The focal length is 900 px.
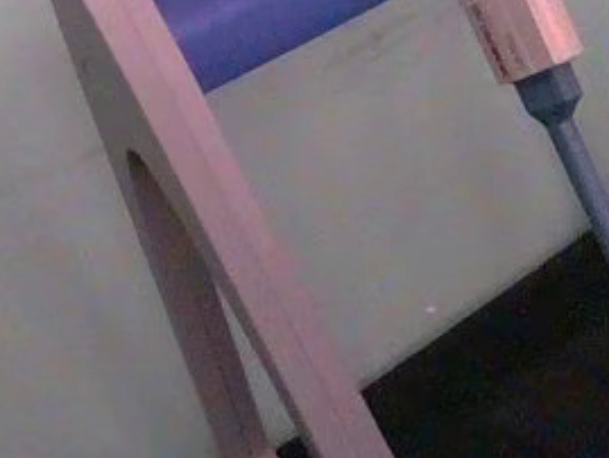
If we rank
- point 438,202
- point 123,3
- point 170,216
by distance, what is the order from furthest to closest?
point 438,202, point 170,216, point 123,3

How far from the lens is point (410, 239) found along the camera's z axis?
1.633ft

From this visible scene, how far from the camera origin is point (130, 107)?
27.9 cm

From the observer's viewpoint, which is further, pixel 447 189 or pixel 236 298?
pixel 447 189

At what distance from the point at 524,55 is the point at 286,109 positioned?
0.170 meters

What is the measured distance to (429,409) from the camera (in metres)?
0.457

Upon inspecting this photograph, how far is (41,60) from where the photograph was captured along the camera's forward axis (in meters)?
0.389

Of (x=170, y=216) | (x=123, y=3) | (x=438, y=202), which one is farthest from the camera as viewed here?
(x=438, y=202)

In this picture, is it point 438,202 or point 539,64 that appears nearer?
point 539,64

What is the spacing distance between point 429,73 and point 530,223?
0.365ft

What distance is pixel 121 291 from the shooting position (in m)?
0.434

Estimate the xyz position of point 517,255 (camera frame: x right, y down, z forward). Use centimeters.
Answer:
(11.8, 1.3, 53.2)

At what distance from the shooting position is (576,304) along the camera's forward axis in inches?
19.13

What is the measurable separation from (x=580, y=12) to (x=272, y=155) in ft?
0.680

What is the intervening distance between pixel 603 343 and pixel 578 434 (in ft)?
0.200

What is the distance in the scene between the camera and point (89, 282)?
42.4cm

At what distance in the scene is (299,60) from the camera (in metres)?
0.445

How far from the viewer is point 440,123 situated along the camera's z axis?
1.608 ft

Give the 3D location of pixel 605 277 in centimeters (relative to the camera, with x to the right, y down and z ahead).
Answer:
(15.4, 2.4, 49.7)

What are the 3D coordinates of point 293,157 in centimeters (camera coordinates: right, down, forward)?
(-0.6, -3.6, 45.5)

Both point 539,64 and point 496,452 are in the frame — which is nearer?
point 539,64

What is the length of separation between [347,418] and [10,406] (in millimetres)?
201

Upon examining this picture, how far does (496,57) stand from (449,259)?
0.726ft
